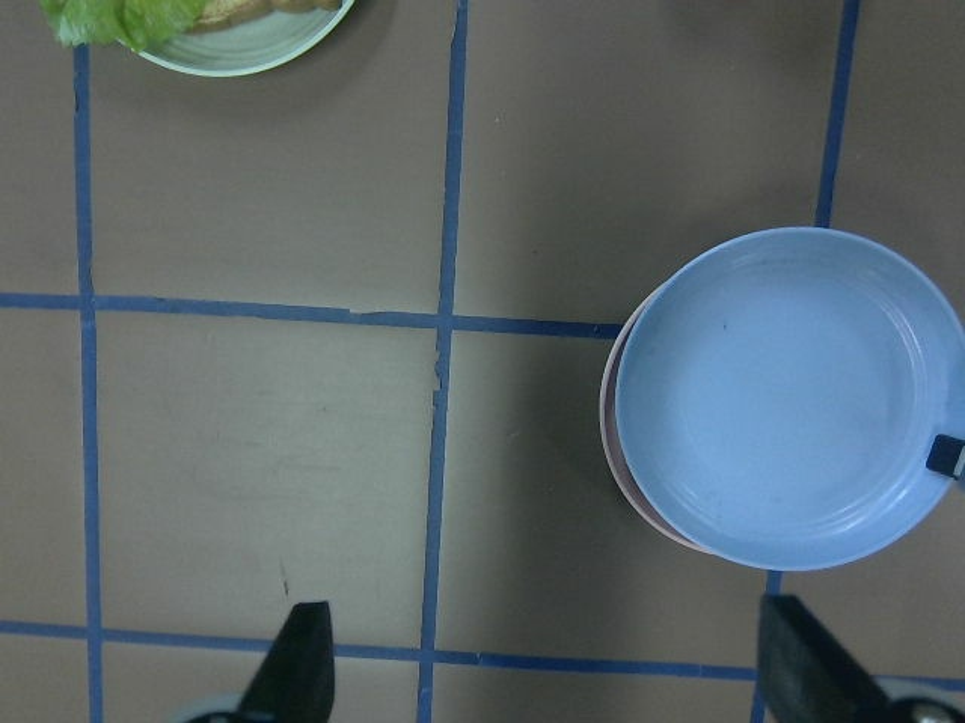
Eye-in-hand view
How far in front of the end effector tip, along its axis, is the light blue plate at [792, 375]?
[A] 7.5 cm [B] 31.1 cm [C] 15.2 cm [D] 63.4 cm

B

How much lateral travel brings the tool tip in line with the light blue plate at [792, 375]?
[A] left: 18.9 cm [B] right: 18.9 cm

B

